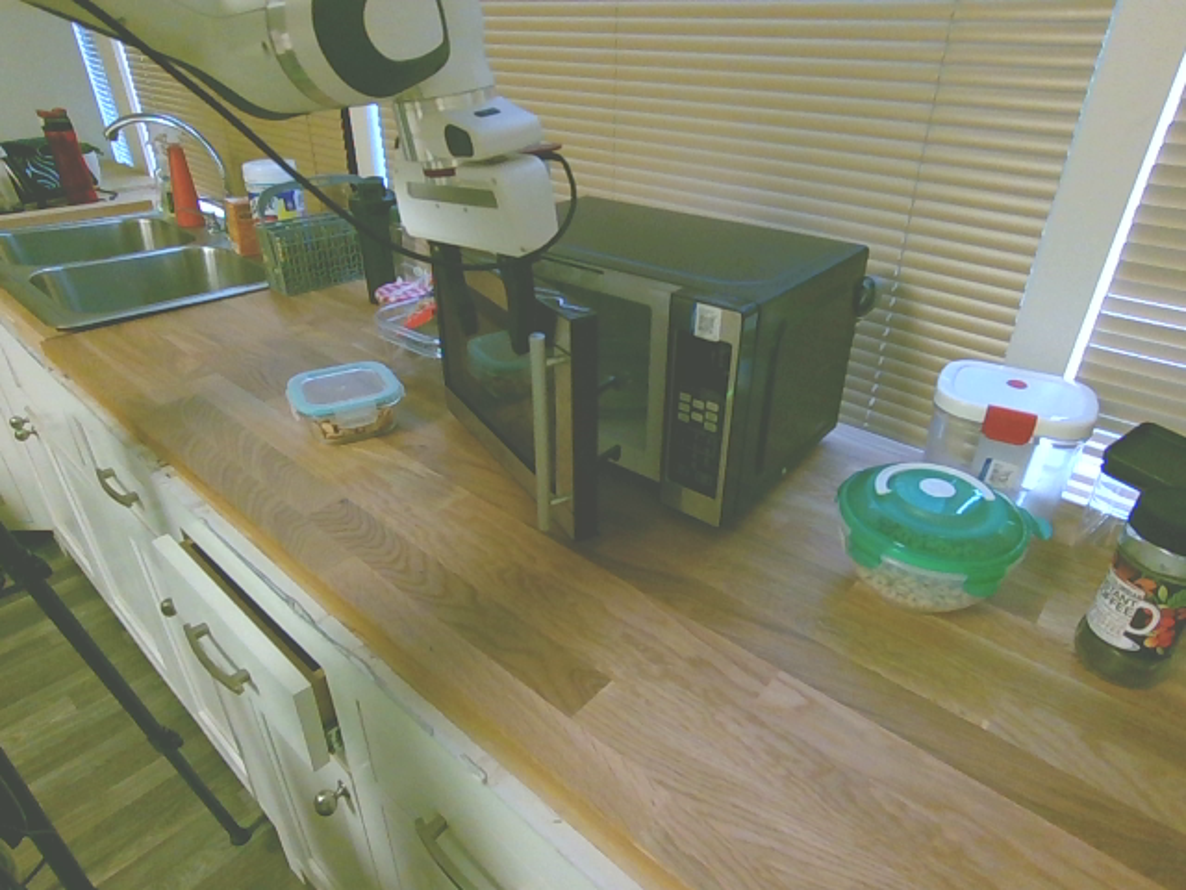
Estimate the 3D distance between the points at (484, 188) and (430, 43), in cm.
11.3
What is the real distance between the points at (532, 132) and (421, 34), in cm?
10.5
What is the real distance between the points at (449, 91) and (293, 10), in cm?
12.4
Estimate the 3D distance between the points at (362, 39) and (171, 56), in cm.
14.8
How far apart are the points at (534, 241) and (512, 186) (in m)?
0.046
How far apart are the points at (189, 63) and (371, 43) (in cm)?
14.8
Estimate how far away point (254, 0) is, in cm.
48.9
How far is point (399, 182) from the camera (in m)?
0.681
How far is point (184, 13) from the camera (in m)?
0.491
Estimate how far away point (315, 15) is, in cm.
46.1
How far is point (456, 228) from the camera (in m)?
0.645
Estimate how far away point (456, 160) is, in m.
0.585
